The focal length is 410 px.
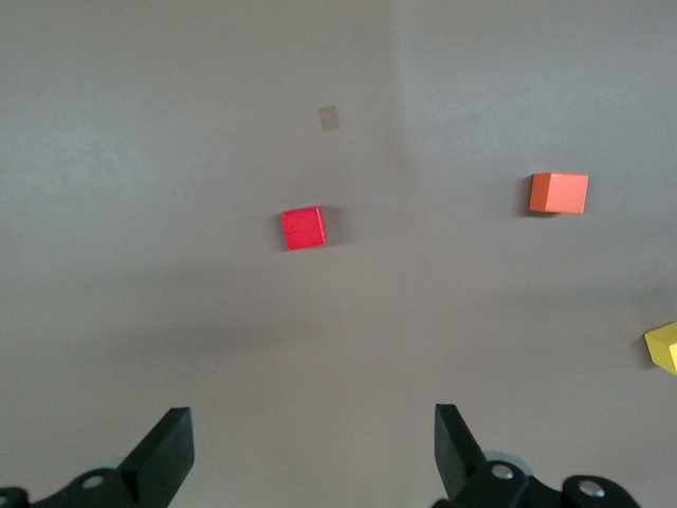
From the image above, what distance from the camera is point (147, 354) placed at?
600 millimetres

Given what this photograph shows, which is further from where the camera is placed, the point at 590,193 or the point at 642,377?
the point at 642,377

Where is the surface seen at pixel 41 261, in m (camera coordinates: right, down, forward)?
(-0.426, 0.005, 0.577)

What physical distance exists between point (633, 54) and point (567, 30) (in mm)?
92

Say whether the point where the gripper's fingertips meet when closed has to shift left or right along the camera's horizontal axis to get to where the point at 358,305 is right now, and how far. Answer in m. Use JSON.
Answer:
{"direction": "right", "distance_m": 0.033}

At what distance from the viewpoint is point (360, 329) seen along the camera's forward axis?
1.941 ft

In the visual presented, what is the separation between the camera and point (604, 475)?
24.75 inches

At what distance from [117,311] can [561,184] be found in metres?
0.626

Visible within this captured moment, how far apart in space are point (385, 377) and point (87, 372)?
44.4 cm

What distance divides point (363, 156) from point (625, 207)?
0.369 metres

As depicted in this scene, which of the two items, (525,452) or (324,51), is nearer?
(324,51)

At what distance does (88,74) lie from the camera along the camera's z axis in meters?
0.534

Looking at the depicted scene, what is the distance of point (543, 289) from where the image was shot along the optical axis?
1.902 feet

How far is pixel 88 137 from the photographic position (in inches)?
21.55

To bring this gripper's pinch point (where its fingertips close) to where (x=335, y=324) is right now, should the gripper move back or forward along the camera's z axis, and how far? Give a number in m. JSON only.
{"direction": "forward", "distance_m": 0.426}

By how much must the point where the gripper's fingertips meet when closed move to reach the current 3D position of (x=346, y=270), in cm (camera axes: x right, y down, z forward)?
(1.7, -4.6, 41.3)

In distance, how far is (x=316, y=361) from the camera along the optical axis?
60.0cm

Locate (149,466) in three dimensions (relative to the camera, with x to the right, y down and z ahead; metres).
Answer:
(-0.055, 0.059, 0.116)

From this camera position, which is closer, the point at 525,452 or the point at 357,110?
the point at 357,110

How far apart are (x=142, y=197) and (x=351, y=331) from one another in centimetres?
34.7

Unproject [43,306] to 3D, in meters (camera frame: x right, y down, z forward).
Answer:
(-0.432, 0.069, 0.588)

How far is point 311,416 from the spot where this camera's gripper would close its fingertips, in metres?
0.485

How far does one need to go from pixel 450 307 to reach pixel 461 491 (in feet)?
1.650

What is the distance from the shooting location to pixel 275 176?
556 mm

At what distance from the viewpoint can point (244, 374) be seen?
604mm
